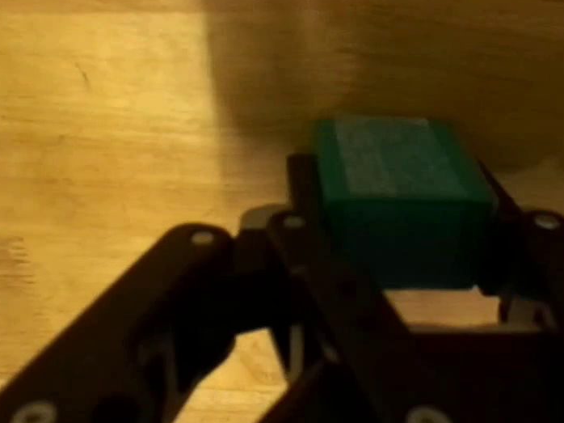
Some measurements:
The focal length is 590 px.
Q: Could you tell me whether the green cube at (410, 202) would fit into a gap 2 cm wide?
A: no
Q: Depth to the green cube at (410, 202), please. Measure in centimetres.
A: 13.4 cm
